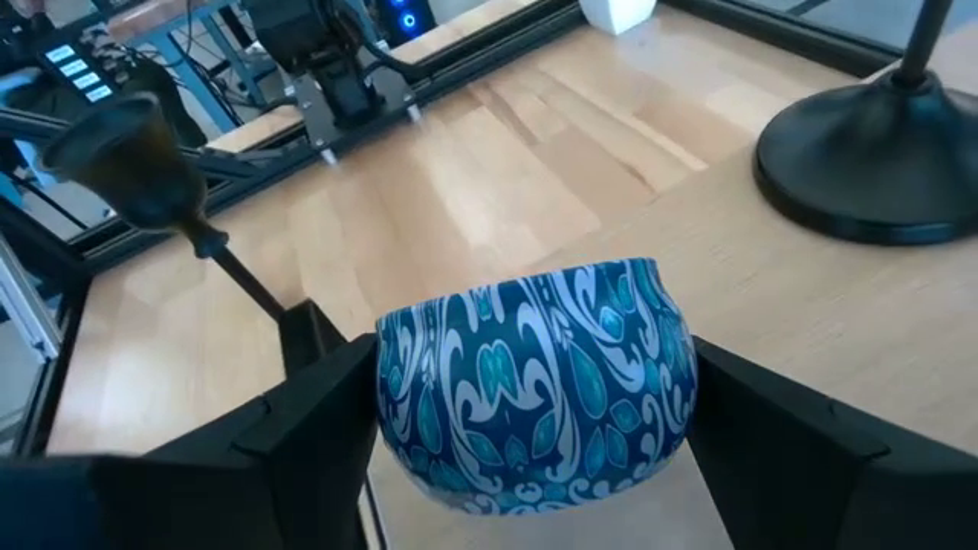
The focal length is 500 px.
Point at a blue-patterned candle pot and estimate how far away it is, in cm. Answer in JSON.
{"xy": [534, 381], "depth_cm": 7.5}
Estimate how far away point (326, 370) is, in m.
0.08
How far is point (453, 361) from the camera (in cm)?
7.9
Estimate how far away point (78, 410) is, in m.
0.41
